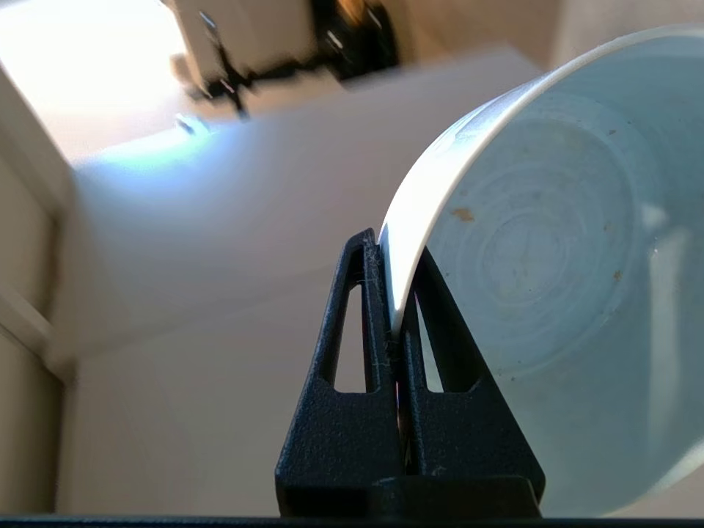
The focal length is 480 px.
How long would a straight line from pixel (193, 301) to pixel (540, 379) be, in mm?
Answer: 376 millimeters
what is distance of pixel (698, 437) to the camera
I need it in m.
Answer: 0.167 meters
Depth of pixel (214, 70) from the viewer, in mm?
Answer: 1963 millimeters
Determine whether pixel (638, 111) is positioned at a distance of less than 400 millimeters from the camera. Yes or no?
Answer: Yes
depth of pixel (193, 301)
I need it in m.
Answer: 0.486 meters
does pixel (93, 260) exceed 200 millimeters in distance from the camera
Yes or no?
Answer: Yes
